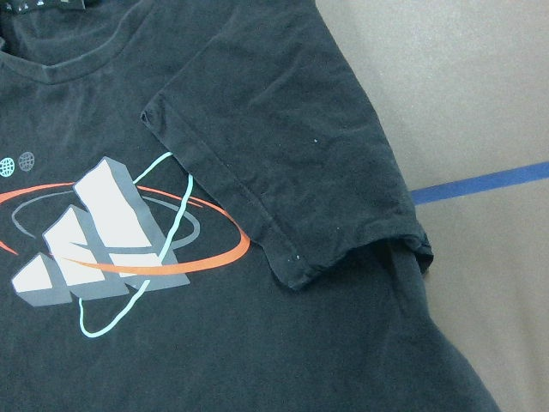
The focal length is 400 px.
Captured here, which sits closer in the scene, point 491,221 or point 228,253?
point 491,221

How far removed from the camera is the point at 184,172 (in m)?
0.31

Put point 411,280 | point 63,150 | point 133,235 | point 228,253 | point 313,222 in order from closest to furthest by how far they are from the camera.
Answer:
point 411,280 → point 313,222 → point 228,253 → point 133,235 → point 63,150

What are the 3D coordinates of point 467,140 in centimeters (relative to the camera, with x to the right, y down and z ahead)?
(12.4, -4.1, 25.5)

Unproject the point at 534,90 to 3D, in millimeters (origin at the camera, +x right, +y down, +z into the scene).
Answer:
(162, -71, 247)

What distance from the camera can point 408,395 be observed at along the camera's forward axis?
23.8cm

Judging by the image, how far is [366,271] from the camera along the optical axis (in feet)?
0.85

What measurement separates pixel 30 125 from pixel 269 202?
241mm

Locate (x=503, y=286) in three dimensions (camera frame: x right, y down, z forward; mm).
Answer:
(137, 49, 238)

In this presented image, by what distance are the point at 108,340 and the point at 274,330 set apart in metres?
0.14

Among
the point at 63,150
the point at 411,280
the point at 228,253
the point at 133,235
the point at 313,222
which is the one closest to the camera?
the point at 411,280

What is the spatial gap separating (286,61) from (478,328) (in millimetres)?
216

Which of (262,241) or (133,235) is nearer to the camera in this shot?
(262,241)

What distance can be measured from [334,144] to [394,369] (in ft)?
0.48

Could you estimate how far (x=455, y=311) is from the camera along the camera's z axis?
9.60 inches

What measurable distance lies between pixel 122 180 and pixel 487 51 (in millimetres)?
283

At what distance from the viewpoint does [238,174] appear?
288 millimetres

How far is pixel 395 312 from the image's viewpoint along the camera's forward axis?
0.817ft

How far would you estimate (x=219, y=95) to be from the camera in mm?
302

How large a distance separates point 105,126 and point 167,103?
63 mm

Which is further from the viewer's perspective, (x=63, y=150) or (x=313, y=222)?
(x=63, y=150)

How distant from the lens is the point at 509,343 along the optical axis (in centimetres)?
23.3

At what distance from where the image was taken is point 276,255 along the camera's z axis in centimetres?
27.0
